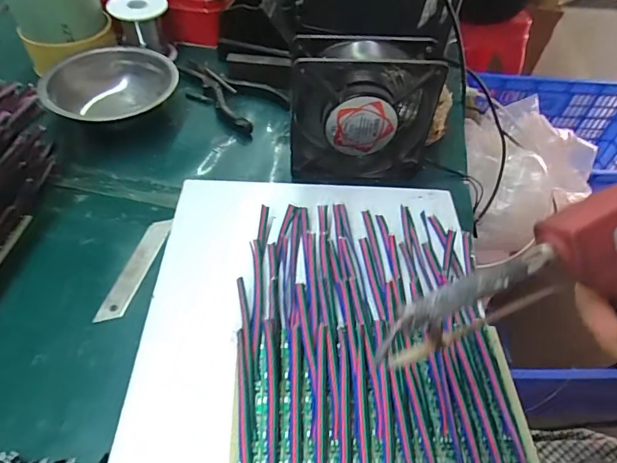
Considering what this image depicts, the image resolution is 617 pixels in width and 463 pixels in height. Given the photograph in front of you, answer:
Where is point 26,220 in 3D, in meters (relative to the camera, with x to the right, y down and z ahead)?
(-0.235, -0.009, 0.357)

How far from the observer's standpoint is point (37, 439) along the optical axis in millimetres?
256

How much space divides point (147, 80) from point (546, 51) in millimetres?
2133

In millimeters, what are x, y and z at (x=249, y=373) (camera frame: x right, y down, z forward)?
(-35, 84, 253)

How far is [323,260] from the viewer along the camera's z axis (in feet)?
0.944

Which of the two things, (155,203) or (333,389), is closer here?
(333,389)

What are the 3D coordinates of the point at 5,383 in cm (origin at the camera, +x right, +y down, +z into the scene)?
(-19.5, 9.8, 27.6)

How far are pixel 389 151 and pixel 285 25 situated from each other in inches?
8.23

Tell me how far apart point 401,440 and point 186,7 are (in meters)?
0.506

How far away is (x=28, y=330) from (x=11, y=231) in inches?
3.84

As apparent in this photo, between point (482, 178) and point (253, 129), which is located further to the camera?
point (482, 178)

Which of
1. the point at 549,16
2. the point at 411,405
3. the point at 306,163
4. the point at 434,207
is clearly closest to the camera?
the point at 411,405

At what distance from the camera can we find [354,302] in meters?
0.277

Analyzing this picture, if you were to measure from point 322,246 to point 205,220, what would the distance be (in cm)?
9.3

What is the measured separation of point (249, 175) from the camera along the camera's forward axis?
40.9 cm

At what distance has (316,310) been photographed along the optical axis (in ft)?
0.898

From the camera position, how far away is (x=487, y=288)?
0.199 meters

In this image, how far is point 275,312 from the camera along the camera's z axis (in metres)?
0.275

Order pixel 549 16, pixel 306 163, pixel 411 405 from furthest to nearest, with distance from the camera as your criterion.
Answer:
1. pixel 549 16
2. pixel 306 163
3. pixel 411 405

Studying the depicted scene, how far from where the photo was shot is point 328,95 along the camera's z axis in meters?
0.342

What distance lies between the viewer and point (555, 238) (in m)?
0.202

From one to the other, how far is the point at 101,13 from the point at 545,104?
1248mm

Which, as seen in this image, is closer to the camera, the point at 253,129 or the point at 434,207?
the point at 434,207
